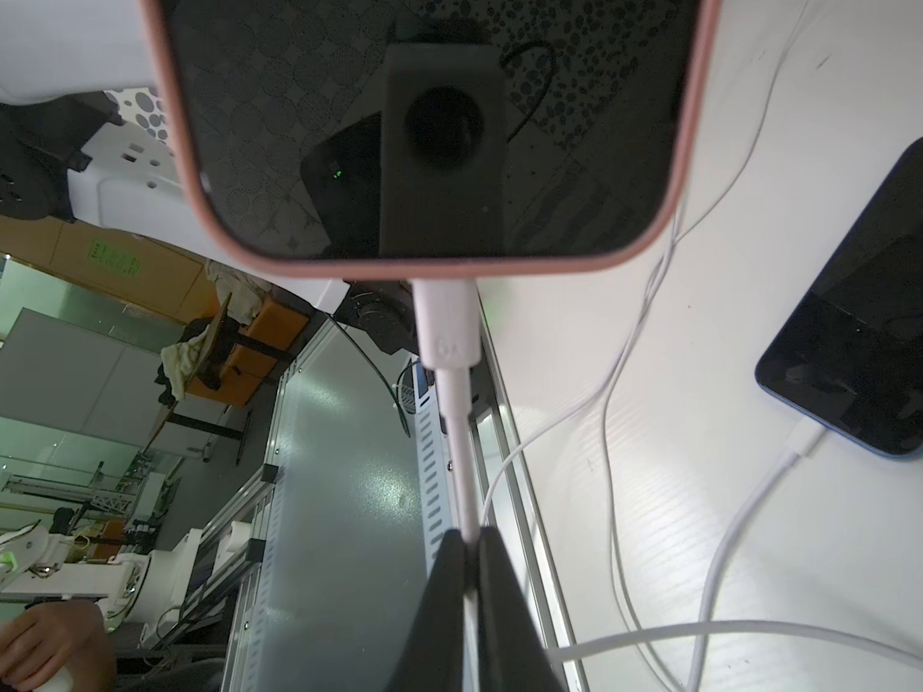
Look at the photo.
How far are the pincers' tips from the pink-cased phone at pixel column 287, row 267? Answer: 7.2 centimeters
